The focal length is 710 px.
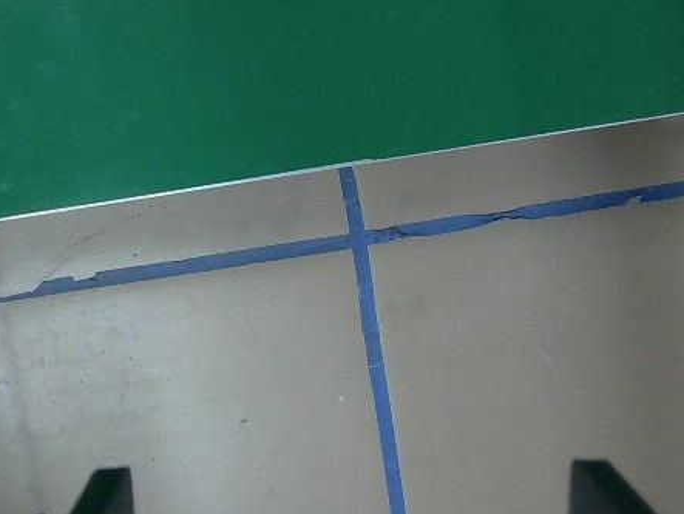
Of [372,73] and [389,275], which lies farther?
[389,275]

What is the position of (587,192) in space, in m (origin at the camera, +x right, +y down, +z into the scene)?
(0.159, -0.042, 0.473)

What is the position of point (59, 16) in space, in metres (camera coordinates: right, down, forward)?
(-0.155, -0.132, 0.377)

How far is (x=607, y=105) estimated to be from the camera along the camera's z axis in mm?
392

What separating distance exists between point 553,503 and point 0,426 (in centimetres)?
38.2

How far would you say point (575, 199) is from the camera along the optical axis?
47.4 cm

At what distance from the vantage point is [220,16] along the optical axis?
38.0 centimetres

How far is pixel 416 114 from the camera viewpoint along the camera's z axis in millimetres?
389

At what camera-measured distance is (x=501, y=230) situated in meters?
0.475

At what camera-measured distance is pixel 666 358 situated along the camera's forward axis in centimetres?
49.2

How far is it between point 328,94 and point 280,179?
0.093 meters

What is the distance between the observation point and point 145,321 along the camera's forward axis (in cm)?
47.6

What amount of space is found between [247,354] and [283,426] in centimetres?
5.6

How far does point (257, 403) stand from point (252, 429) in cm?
1.9

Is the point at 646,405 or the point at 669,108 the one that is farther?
the point at 646,405

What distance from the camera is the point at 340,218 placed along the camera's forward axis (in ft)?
1.542

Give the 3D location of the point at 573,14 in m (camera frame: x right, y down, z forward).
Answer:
(0.125, -0.131, 0.387)

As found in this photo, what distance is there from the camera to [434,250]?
0.476 meters

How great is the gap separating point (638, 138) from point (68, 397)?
0.415 meters

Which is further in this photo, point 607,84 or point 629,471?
point 629,471

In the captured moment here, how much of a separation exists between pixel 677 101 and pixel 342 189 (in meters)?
0.199
